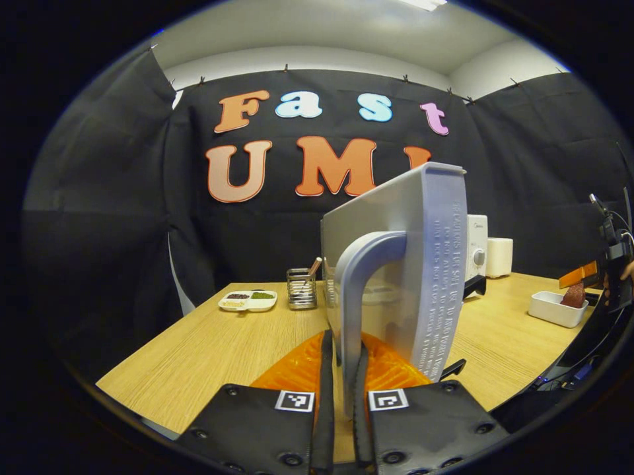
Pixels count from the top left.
the door handle located at x=354, y=291 range from camera (cm): 10.2
the small divided dish located at x=247, y=300 distance from lens (cm): 54.6
lens-to-microwave door located at x=400, y=264 distance (cm): 11.0
depth reading for the spot at pixel x=332, y=197 (cm): 89.1
camera depth of the spot at pixel x=259, y=235 (cm): 88.9
depth of the spot at pixel x=444, y=311 (cm): 9.1
distance from camera to the spot at pixel x=309, y=274 (cm): 52.0
lens-to-spot at pixel x=173, y=336 distance (cm): 30.2
